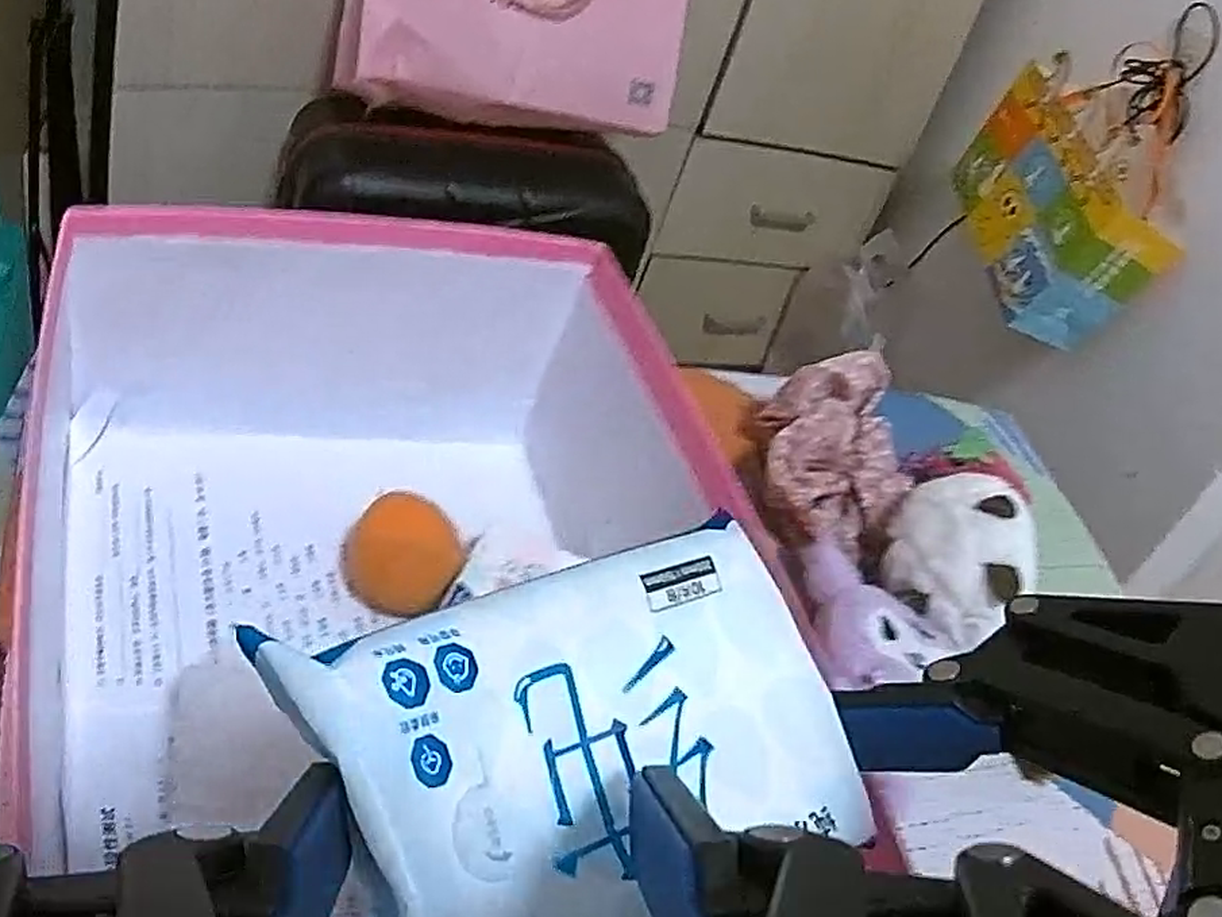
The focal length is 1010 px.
- If the only one of the white tissue packet located at <485, 734> and the orange ball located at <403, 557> left unmoved is the one nearest the lens, is the white tissue packet located at <485, 734> left unmoved?
= yes
- Working right-to-left across the frame, which of the white tissue packet located at <485, 734> and the white plush toy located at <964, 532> gets handled last, the white plush toy or the white tissue packet located at <485, 734>?
= the white tissue packet
- Which direction, as seen by the camera, would carry the white tissue packet located at <485, 734> toward the white plush toy rather than away from it: left or right?
= right
- To blur out the orange ball for privacy, which half of the image should I blur, right or left?
= left
- If the picture were flipped upside down, would the white tissue packet located at <485, 734> be below the white plush toy?
= no
- Moving at the same steady speed straight from the camera, which could the gripper reach last, the white plush toy or the white tissue packet located at <485, 734>?
= the white plush toy
